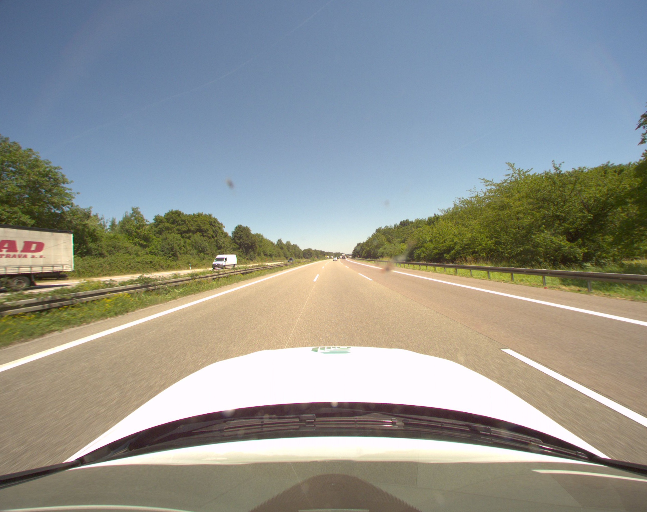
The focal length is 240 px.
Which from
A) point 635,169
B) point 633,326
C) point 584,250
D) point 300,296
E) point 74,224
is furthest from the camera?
point 74,224

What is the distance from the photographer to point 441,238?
110 ft

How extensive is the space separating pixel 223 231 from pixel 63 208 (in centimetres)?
4687

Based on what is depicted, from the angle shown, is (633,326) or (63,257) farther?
(63,257)

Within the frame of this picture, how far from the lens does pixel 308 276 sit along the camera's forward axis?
20.4 metres

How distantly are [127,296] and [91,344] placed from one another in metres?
4.11

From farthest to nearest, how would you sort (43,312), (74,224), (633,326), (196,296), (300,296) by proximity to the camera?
(74,224), (196,296), (300,296), (43,312), (633,326)

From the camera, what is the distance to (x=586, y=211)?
17046 mm

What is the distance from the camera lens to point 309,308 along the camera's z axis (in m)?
7.28

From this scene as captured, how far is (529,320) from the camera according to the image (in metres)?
5.50

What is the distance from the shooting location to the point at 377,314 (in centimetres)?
641

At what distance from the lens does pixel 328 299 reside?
29.2 ft

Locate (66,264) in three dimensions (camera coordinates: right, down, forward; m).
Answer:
(-18.90, 0.68, 17.52)

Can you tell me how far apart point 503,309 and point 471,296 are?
2233mm

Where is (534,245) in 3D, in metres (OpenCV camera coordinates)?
(15.63, -0.66, 18.32)

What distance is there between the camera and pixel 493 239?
26.6 m

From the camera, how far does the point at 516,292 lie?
9.55 metres

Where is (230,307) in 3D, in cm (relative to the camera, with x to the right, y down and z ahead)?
(-316, 168, 786)

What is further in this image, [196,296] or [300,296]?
[196,296]

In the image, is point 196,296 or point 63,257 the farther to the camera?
point 63,257

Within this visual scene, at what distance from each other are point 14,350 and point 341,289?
9432 millimetres

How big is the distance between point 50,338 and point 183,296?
18.4ft

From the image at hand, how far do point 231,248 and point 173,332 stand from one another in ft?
260
